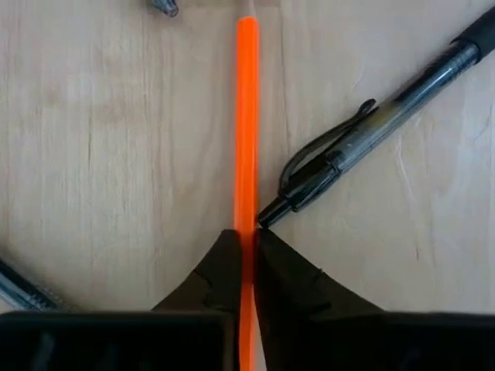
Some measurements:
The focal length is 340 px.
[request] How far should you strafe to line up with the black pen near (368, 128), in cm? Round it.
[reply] right by 3
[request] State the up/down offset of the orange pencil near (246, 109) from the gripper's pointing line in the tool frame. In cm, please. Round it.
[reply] up by 4
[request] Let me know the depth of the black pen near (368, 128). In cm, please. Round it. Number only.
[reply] 9
